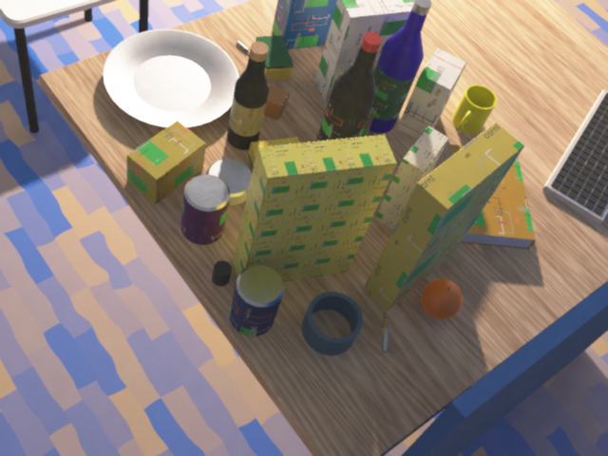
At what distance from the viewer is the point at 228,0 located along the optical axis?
292.9 cm

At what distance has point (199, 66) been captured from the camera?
1540 millimetres

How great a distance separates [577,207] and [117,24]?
73.03 inches

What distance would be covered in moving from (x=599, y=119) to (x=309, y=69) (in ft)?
2.09

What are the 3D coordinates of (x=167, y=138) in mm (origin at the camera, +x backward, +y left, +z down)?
(-1337, 236, -156)

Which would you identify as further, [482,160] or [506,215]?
[506,215]

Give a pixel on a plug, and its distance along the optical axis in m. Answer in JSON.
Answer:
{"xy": [385, 334], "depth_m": 1.274}

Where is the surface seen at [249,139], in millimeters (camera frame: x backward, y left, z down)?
(-1425, 101, -164)

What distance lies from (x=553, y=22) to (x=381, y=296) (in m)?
0.94

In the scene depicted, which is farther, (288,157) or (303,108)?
(303,108)

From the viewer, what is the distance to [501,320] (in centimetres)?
134.6

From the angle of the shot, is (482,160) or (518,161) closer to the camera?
(482,160)

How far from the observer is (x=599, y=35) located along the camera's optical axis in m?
3.24

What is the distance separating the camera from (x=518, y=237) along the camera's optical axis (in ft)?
4.64

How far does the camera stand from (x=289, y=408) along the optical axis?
1.18 m

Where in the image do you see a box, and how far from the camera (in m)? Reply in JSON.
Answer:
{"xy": [410, 175], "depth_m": 1.287}

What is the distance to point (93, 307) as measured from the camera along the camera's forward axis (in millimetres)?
2133

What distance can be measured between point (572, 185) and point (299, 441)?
3.215ft

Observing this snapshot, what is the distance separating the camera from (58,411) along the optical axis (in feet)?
6.42
